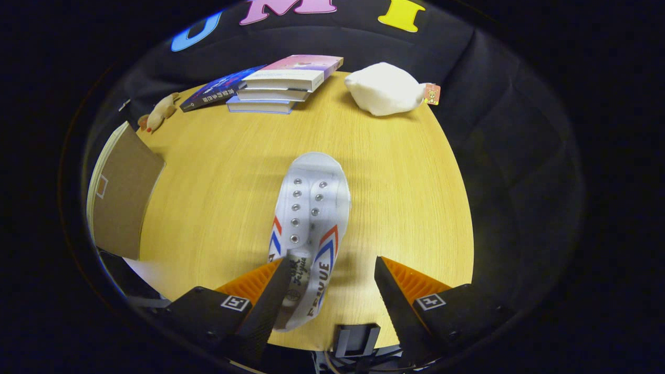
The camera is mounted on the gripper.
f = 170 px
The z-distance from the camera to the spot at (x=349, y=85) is 297 mm.
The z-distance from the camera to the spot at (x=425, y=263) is 184 mm.
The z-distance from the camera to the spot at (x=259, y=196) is 230 mm.
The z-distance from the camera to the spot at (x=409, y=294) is 76 mm.
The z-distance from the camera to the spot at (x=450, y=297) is 57 mm.
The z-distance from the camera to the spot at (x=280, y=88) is 275 mm.
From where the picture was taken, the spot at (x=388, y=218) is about 217 mm away.
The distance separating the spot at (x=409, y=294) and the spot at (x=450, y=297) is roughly 26 mm.
